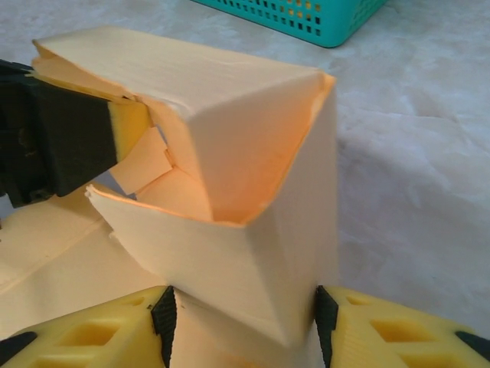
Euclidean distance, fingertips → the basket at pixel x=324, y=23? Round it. 0.28 m
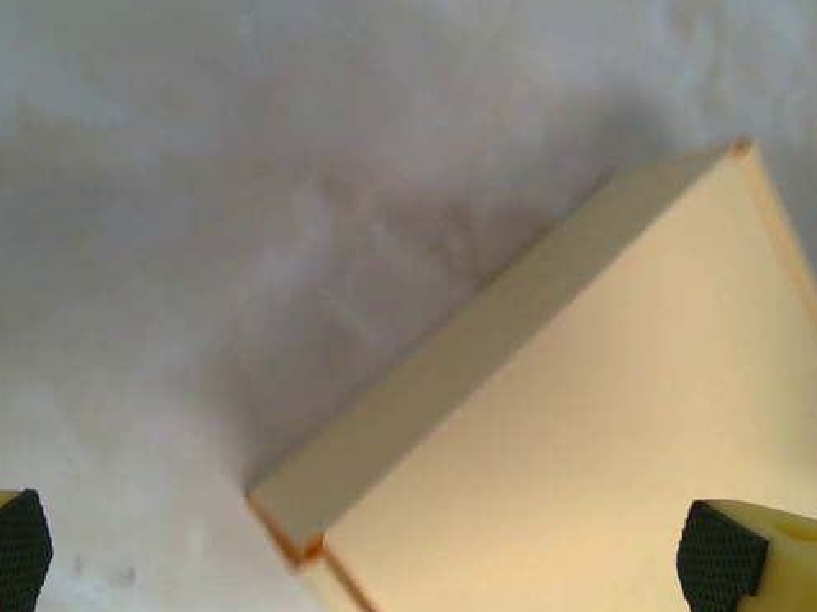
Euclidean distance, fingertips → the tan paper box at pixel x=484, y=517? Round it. 0.05 m
